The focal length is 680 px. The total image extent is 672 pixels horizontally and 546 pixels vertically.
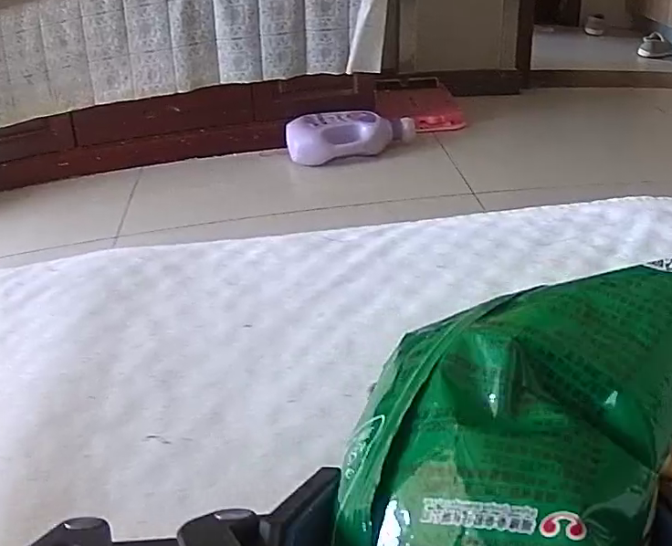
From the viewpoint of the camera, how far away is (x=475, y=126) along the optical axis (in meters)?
1.91

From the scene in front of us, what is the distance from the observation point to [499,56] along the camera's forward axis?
2.14 m

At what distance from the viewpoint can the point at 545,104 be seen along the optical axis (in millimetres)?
2086

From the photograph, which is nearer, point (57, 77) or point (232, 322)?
point (232, 322)

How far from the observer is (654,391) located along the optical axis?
0.11 metres

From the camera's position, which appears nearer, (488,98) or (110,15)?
(110,15)

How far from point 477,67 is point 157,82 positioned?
1045 millimetres

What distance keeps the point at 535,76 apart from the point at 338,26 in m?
1.01

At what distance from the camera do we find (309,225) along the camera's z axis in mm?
1444

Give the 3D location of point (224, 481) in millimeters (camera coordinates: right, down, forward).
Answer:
(-47, 82, 264)

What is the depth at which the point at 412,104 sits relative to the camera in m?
1.91

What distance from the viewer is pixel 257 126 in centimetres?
178.3

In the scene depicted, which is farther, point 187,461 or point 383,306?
point 383,306

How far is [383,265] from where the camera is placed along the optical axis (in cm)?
39.3

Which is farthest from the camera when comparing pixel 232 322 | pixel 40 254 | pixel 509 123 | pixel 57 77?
pixel 509 123

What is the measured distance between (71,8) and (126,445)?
1567mm

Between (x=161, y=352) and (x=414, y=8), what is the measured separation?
1.91 m

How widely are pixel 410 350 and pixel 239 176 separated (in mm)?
1590

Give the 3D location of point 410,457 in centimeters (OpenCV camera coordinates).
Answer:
(1.2, 3.0, 11.0)

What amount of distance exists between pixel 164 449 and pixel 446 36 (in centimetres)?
202.2

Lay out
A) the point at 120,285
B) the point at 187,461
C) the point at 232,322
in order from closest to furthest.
the point at 187,461 → the point at 232,322 → the point at 120,285

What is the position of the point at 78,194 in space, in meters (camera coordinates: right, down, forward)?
(-0.677, -0.206, 1.687)

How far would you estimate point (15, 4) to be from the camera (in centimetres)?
158.0
